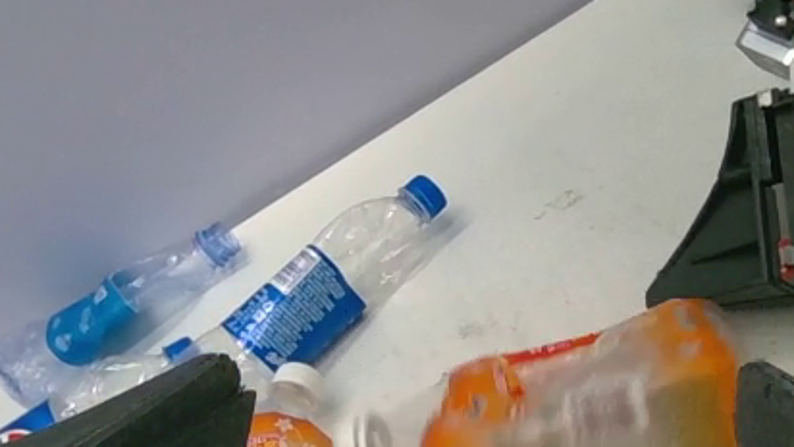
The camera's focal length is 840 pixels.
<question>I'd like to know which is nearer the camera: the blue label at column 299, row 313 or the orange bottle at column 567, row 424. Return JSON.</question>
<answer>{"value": "orange bottle"}</answer>
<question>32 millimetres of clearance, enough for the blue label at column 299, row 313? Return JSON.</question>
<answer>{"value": false}</answer>
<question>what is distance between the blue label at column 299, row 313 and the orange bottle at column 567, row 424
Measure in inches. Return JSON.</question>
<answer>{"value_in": 9.5}</answer>
